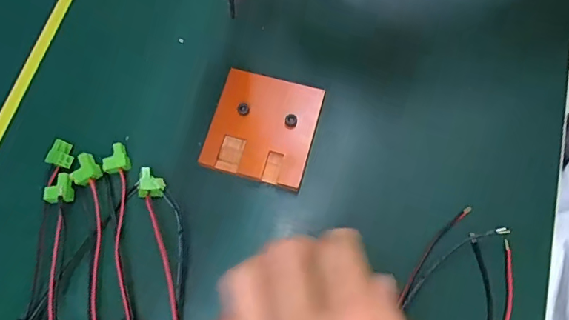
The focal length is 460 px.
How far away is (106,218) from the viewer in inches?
12.08

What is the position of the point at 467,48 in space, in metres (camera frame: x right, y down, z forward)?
(0.155, -0.094, 0.387)

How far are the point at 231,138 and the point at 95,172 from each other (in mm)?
95

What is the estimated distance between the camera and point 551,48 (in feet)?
1.233

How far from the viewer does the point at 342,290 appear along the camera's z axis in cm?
19.5

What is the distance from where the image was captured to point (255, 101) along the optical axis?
0.325 metres

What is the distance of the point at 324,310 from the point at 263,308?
28 millimetres

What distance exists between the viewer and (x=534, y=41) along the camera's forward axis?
0.376 meters

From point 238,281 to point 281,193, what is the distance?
10.6 centimetres

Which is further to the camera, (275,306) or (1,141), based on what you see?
(1,141)

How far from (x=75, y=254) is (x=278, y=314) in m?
0.178

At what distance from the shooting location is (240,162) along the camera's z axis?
0.316 meters

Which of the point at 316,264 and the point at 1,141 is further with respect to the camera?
the point at 1,141

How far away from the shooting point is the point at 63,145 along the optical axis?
0.318 metres

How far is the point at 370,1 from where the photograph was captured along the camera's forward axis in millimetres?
377

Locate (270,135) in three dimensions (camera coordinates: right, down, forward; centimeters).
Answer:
(-1.0, -1.7, 31.9)

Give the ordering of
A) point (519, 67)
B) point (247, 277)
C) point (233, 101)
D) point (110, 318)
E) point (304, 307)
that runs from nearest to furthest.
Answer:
1. point (304, 307)
2. point (247, 277)
3. point (110, 318)
4. point (233, 101)
5. point (519, 67)

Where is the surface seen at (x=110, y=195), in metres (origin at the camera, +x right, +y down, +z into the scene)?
(-0.119, 0.025, 0.313)

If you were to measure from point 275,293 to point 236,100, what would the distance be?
16.4cm

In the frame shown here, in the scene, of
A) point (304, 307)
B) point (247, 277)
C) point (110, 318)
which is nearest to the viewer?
point (304, 307)

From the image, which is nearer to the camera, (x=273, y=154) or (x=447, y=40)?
(x=273, y=154)

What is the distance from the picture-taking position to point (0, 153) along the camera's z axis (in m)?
0.335
